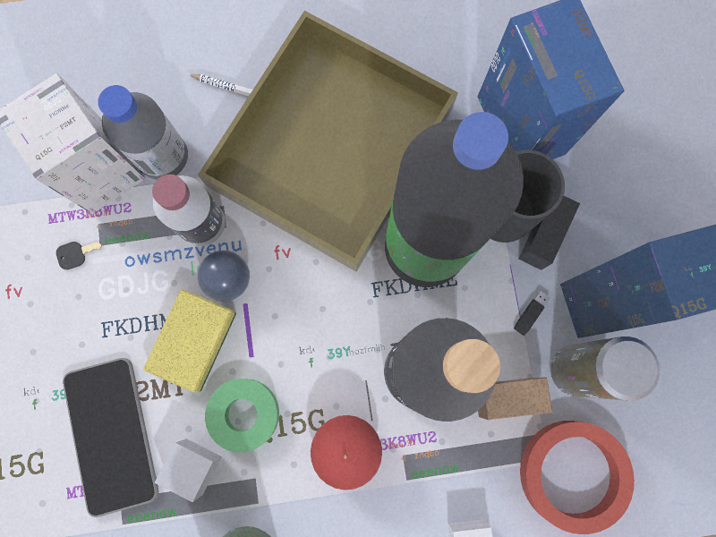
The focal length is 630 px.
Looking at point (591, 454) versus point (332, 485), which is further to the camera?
point (591, 454)

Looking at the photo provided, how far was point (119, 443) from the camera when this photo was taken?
2.073 ft

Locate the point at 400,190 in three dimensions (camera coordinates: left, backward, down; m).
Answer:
(-0.030, -0.444, -0.055)

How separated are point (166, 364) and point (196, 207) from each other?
0.533 feet

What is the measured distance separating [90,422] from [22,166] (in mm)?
290

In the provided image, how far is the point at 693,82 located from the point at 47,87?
26.44 inches

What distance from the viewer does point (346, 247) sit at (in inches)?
26.44

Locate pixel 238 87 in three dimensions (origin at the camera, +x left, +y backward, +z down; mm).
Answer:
(132, -698, -200)

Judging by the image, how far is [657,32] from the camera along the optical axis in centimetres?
71.9

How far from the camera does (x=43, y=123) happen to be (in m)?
0.568

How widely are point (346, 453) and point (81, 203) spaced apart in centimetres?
36.6

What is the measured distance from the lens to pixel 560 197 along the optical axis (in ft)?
1.902

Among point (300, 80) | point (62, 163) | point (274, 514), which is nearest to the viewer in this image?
point (62, 163)

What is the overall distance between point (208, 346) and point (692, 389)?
0.495 m

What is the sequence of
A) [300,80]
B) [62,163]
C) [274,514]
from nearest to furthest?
[62,163] → [274,514] → [300,80]

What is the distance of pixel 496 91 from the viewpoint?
645 millimetres

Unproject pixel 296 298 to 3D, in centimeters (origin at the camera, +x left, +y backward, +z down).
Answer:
(6.4, -66.5, 3.2)

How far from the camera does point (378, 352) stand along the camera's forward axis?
0.656 m

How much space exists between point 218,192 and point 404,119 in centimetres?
21.7

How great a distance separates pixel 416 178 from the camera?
0.426 m

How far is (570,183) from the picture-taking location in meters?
0.688

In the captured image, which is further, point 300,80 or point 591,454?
point 300,80
